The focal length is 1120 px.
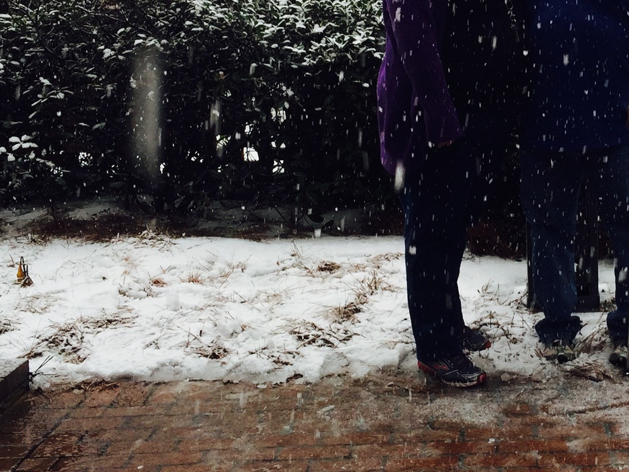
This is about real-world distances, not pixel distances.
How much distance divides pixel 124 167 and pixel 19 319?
138cm

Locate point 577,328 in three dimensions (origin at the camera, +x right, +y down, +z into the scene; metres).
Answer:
(0.98, 0.35, 4.12)

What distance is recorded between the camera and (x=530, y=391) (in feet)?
12.7

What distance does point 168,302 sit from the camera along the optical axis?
194 inches

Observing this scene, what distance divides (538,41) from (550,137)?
35 centimetres

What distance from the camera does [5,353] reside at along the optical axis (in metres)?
4.59

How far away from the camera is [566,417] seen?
3646 mm

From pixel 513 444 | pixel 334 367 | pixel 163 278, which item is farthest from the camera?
pixel 163 278

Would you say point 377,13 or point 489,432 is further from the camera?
point 377,13

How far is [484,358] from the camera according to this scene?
4229mm

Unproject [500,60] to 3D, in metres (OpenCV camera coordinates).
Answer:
(0.64, -0.61, 3.82)

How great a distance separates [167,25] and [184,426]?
2590mm

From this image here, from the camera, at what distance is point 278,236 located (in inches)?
231

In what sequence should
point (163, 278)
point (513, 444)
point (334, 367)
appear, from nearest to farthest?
point (513, 444), point (334, 367), point (163, 278)

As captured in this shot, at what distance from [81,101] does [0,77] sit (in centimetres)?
42

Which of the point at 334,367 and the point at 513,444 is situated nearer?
the point at 513,444

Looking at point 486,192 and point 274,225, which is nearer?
point 486,192

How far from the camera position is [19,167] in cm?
624

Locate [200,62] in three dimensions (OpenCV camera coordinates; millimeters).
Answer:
(-577, -891, 5803)

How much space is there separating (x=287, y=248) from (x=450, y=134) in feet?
6.82

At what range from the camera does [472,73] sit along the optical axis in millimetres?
3825

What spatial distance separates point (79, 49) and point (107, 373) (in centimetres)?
224

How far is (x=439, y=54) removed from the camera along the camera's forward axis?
12.1 feet
